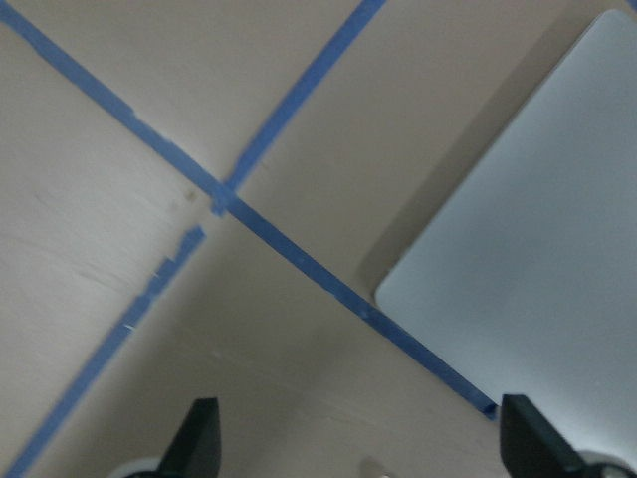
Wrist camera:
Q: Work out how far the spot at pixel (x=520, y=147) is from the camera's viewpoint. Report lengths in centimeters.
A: Roughly 28.7 cm from the viewpoint.
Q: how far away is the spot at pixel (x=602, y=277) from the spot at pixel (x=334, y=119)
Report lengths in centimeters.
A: About 19.9 cm apart.
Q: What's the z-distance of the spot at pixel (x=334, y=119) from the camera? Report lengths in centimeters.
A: 28.8 cm.
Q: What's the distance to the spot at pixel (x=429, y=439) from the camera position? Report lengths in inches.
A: I'd say 12.3 in.
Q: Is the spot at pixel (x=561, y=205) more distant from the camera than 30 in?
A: No
